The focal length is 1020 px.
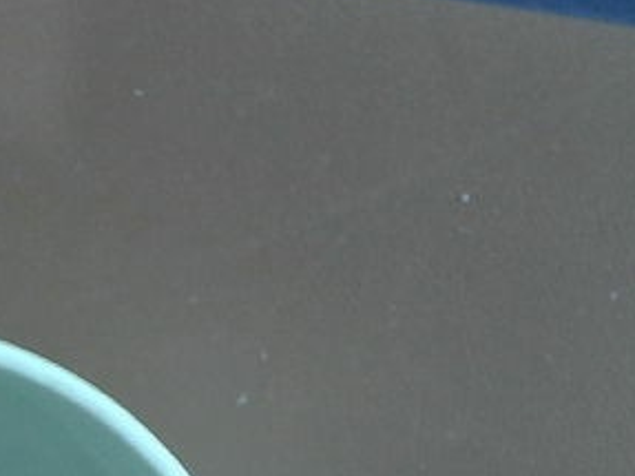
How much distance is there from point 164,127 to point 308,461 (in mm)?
63

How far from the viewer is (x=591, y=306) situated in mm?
180

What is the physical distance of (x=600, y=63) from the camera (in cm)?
17.7

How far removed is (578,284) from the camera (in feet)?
0.589

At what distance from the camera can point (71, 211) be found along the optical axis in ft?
0.578

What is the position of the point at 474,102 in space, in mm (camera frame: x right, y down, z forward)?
(26, -23, 177)

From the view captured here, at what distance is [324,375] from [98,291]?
42mm

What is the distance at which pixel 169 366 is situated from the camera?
0.586 ft

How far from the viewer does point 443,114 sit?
0.177 m

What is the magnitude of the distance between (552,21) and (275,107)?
4.8cm

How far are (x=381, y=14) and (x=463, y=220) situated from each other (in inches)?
1.48

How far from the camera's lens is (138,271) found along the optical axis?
0.177 meters

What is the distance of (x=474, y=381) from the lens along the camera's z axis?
0.591 feet

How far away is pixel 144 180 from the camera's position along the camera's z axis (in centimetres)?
17.6

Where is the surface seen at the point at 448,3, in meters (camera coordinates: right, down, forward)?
(0.022, -0.040, 0.175)

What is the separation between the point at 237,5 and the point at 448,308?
0.063 metres

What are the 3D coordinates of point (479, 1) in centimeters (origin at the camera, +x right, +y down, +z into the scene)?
(2.7, -4.0, 17.6)
